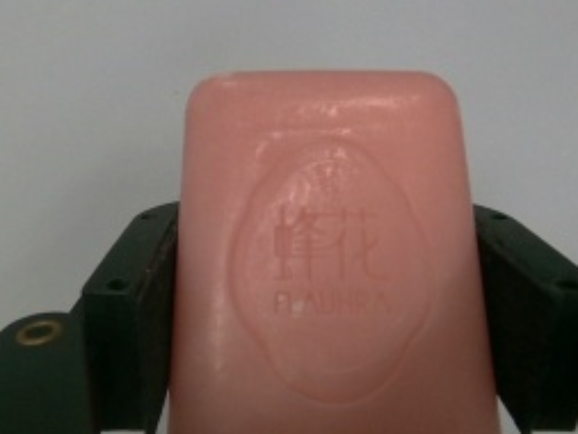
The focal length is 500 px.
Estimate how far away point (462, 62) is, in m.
0.190
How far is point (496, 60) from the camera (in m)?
0.191
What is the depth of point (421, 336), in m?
0.077
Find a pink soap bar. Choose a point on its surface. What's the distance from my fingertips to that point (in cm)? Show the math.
Where the fingertips would meet: pixel (307, 243), depth ≈ 11.4 cm
Pink soap bar: pixel (334, 380), depth ≈ 7.5 cm
Forward = object depth - fingertip depth = 7.5 - 11.4 = -3.9 cm
Right of the fingertips ≈ 0.1 cm
Down from the fingertips ≈ 1.8 cm
Straight-line distance = √(forward² + right² + down²) = √((-3.9)² + 0.1² + 1.8²) = 4.3 cm
